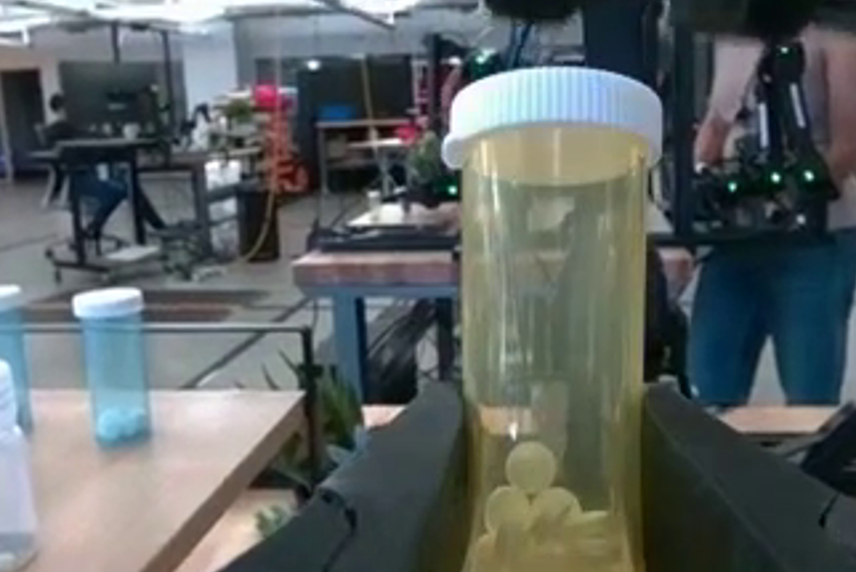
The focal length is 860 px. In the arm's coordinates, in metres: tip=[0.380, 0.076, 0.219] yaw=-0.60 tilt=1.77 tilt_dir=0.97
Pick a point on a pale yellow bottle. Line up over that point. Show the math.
Pale yellow bottle: pixel (551, 142)
Spot straight below the gripper: (564, 429)
Error right in the image ≈ -0.001 m
Error up in the image ≈ -0.003 m
Image right, in the arm's axes = (cos(yaw), sin(yaw)) = (cos(-0.60), sin(-0.60)) = (0.825, -0.565)
Image up, in the arm's axes = (-sin(yaw), cos(yaw)) = (0.565, 0.825)
Move = error right × image right + error up × image up = -0.001 × (0.825, -0.565) + (-0.003) × (0.565, 0.825) = (-0.003, -0.002) m
New position = tip + move = (0.380, 0.076) + (-0.003, -0.002) = (0.377, 0.074) m
Length of the move = √((-0.003)² + (-0.002)²) = 0.004 m
Already lined up (within 0.02 m)? 0.004 < 0.02, so yes
